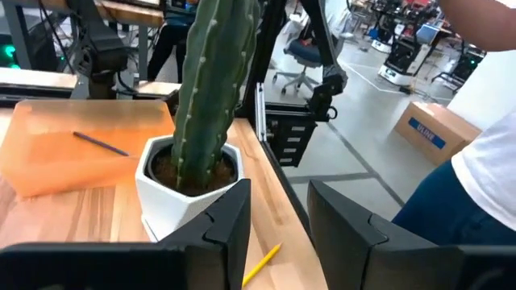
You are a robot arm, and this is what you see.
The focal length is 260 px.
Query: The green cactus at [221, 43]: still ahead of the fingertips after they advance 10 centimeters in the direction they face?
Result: yes
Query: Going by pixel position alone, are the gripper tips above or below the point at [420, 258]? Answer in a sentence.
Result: In the frame, the gripper tips are above the point at [420, 258].
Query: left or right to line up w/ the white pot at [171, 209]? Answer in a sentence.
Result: Relative to my fingers, the white pot at [171, 209] is on my left.
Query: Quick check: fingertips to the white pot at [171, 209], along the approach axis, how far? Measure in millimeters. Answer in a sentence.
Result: The approach-axis offset between the TCP and the white pot at [171, 209] is 164 millimeters.
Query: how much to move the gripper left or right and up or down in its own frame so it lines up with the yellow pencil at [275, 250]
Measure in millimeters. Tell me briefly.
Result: Move 14 millimeters right and 245 millimeters down.
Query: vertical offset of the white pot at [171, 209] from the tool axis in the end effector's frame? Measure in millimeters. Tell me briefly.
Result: Go 116 millimeters down.
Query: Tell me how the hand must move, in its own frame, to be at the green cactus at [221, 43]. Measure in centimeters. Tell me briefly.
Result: You'd move 4.6 centimeters left, 6.4 centimeters up and 16.1 centimeters forward.
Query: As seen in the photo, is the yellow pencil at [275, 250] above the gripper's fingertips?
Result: No.
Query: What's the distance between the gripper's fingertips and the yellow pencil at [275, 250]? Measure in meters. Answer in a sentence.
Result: From the end effector fingertips to the yellow pencil at [275, 250] it is 0.346 meters.
